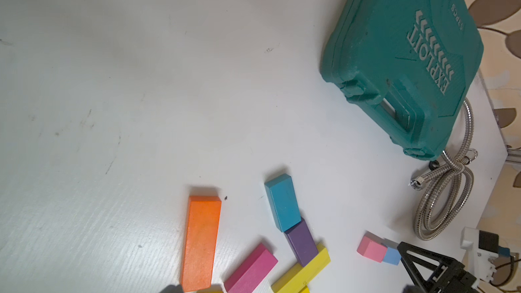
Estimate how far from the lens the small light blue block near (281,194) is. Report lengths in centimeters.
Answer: 25.4
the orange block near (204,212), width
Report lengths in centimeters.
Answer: 2.8
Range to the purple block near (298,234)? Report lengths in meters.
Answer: 0.285
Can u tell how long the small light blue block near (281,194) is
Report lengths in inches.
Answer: 2.5
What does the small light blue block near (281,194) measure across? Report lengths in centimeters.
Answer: 3.2
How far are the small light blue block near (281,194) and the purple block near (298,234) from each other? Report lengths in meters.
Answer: 0.063
